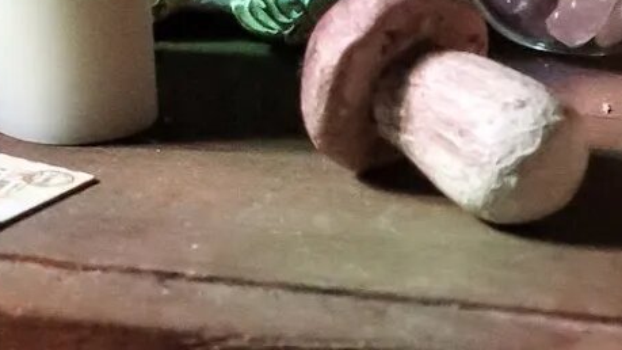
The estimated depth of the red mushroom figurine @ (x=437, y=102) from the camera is 0.76m.
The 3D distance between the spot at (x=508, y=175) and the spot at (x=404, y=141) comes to 0.04m.
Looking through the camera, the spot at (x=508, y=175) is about 0.75m away.
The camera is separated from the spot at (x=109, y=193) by 0.79m.
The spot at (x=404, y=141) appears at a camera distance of 0.77m.
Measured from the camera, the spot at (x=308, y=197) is 0.78m away.
